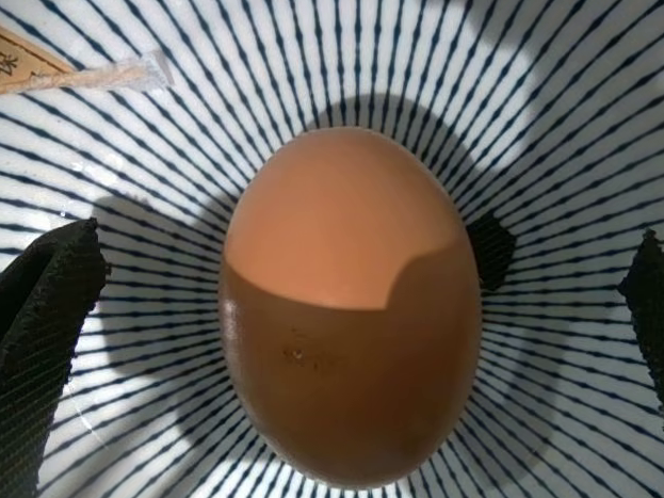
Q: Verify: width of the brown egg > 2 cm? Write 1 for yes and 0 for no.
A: 1
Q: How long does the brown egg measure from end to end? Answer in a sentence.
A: Based on the photo, the length of the brown egg is estimated at 5.6 cm.
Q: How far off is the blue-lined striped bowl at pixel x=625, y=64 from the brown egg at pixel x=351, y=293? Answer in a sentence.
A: The distance of the brown egg at pixel x=351, y=293 from the blue-lined striped bowl at pixel x=625, y=64 is about 6.7 cm.
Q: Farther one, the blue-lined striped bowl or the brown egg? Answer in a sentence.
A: Comparing the brown egg and the blue-lined striped bowl, the more distant object is the blue-lined striped bowl.
